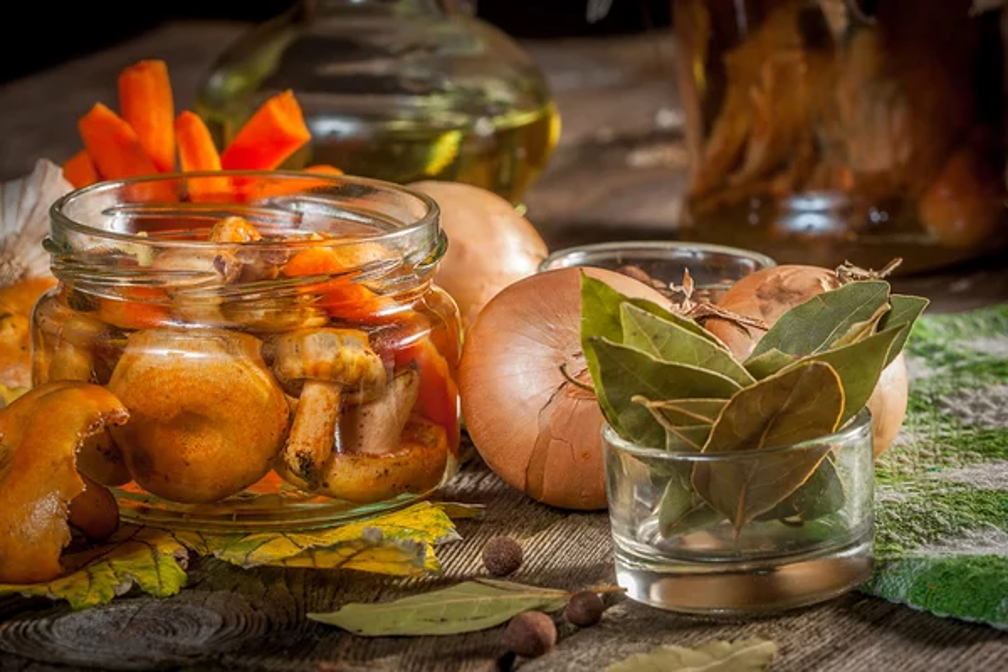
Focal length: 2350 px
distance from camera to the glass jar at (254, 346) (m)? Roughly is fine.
0.53 m
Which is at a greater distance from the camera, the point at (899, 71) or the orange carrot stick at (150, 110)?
the point at (899, 71)
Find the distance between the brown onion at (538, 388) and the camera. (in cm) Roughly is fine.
56 cm
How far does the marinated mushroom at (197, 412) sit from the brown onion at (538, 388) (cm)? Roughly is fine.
8 cm
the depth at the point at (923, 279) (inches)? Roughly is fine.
31 in
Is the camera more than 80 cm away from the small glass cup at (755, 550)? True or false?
false
